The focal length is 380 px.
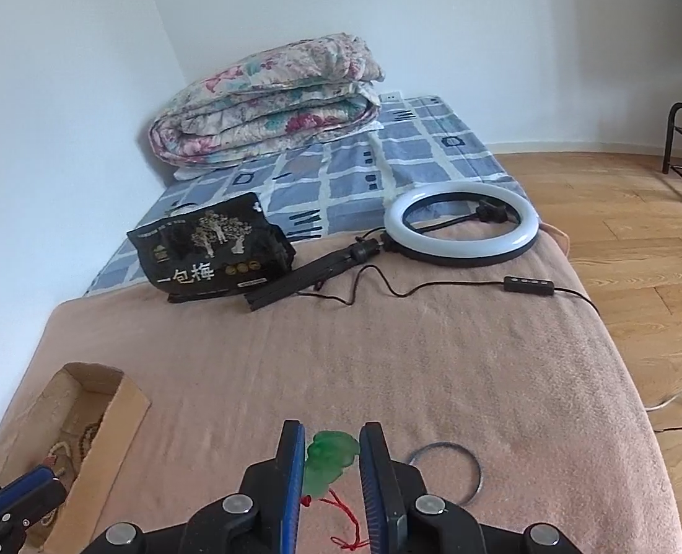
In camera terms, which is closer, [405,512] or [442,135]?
[405,512]

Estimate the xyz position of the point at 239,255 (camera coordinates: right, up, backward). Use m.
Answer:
(-0.146, 0.033, -0.539)

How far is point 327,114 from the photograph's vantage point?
109.4 cm

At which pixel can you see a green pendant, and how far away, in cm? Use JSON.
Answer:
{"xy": [331, 461], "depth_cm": 11.2}

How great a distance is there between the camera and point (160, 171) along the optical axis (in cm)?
121.0

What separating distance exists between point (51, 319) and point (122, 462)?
1.612 feet

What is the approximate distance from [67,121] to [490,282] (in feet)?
3.474

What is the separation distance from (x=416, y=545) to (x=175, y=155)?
1.277m

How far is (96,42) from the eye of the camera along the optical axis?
860mm

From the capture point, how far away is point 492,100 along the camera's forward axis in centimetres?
145.3

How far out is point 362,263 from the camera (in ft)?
1.885

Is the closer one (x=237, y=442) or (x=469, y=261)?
(x=237, y=442)

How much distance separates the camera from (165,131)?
1.075 m

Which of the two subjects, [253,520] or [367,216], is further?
[367,216]

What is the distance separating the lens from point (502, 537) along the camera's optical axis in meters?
0.061

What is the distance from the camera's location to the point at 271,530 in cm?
6.2

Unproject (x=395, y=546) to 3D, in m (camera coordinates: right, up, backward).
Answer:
(0.011, -0.052, -0.060)

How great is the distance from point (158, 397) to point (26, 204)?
0.605 meters
